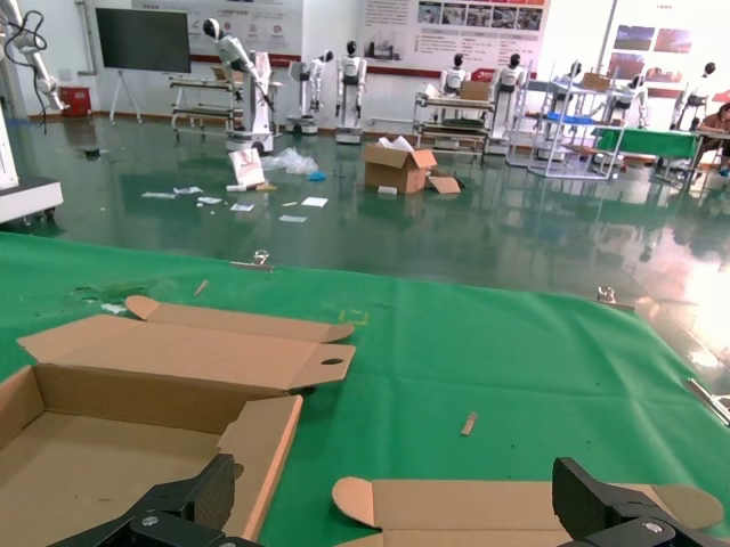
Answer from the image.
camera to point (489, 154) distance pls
5613 mm
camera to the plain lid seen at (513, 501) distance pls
361 mm
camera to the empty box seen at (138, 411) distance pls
410 mm
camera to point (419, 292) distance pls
705 mm
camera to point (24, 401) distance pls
392 mm
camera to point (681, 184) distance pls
5170 mm
